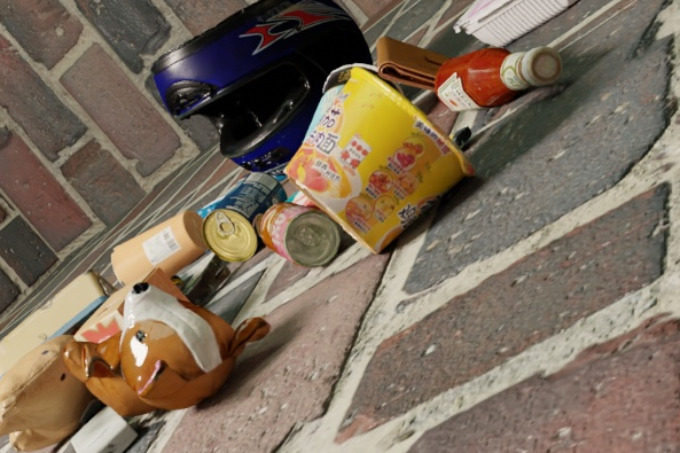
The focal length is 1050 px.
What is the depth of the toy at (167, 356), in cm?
93.3
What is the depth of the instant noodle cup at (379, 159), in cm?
89.7
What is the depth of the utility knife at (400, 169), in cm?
102.4
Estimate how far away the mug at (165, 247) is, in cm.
138.5
